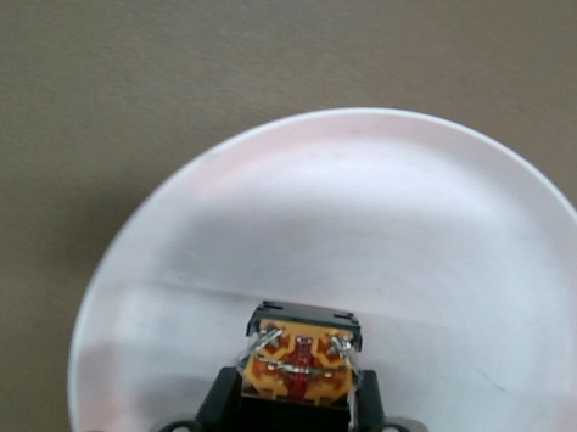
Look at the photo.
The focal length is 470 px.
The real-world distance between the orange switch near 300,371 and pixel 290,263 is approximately 38mm.
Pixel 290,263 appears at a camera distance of 162mm.
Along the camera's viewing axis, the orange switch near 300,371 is 139mm out.
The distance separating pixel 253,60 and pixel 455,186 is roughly 80mm.
